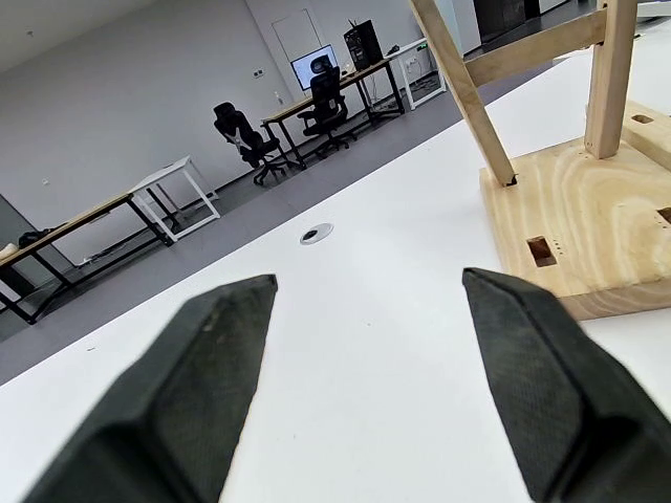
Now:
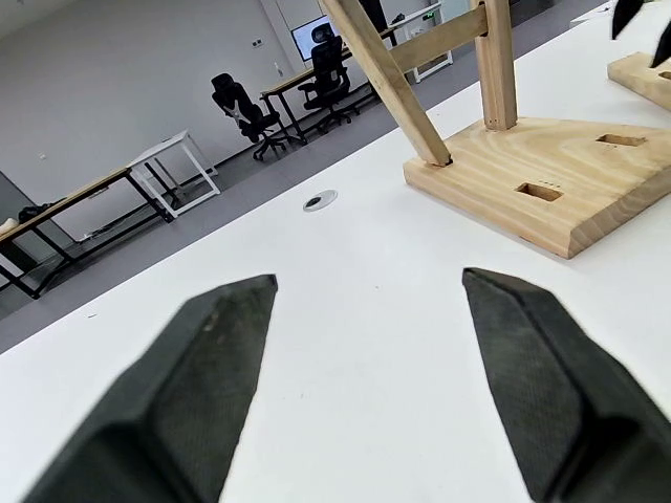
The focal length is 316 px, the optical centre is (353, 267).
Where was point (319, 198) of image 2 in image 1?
[315, 231]
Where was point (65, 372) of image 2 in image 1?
[65, 407]
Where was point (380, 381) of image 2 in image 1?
[376, 421]
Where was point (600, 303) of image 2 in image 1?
hidden
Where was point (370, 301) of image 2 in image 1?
[366, 336]
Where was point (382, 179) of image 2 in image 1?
[377, 212]
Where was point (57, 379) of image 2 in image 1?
[56, 415]
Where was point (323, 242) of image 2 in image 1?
[321, 275]
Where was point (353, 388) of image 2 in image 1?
[350, 427]
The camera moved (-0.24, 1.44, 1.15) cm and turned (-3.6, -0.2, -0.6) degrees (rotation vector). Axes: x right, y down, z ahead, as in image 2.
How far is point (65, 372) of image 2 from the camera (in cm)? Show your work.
Match in image 1: (65, 407)
Lens distortion: small
With the camera's turn undone = (65, 407) rotated by (3.6, 0.2, 0.6) degrees = (73, 381)
Shift in y = 381 - 372 = 9 px, too small to triangulate
Estimated depth: about 35.9 cm
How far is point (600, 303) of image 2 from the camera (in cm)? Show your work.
Match in image 1: hidden, so can't triangulate
Estimated depth: about 18.7 cm
